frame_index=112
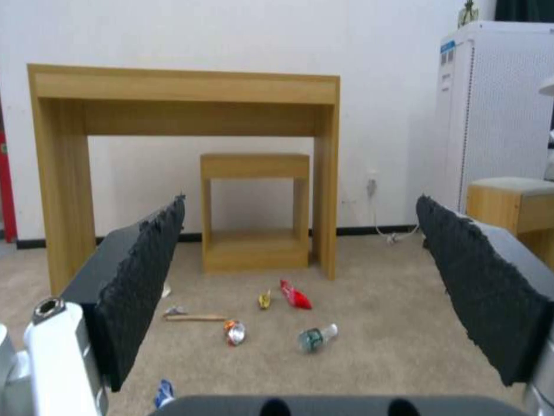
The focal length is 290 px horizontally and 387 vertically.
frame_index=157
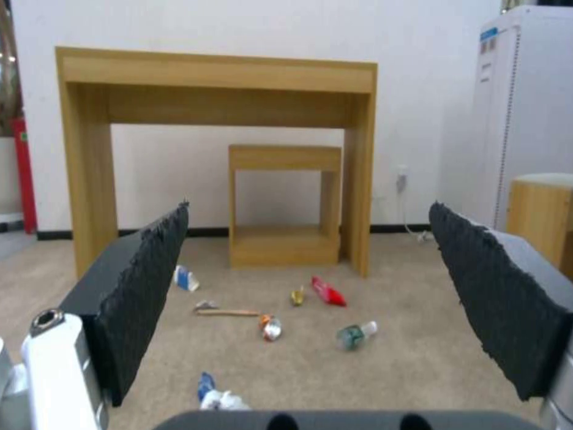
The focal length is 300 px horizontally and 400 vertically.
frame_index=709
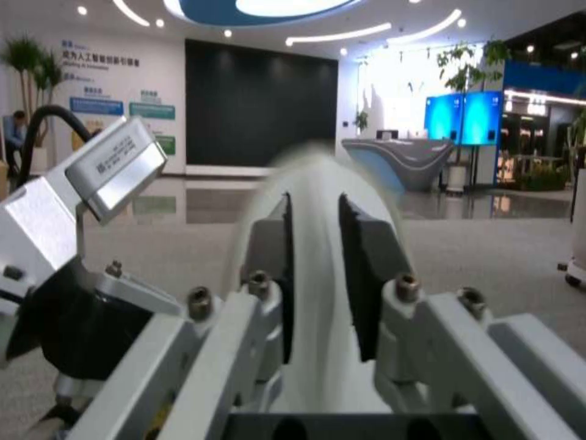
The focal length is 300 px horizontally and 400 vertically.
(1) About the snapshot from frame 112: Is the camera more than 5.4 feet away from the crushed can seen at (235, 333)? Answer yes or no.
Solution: No
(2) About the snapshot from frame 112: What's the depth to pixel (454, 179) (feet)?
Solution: 5.3
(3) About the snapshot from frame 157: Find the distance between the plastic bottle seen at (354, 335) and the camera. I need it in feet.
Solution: 3.1
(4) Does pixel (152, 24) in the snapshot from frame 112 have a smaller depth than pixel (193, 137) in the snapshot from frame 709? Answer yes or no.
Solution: Yes
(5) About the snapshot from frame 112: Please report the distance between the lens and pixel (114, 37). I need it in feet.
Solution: 5.7
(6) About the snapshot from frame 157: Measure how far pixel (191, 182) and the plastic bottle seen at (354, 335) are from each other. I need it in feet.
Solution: 4.4
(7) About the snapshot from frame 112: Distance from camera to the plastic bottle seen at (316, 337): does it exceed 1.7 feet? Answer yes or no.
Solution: Yes
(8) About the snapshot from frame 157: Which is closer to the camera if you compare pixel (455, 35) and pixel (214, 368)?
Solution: pixel (214, 368)
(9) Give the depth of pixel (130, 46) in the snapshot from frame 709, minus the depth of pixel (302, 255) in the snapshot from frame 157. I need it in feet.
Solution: 11.6
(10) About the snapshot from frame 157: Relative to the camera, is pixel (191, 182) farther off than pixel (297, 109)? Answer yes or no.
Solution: Yes
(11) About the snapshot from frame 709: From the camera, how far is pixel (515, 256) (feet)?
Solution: 6.6
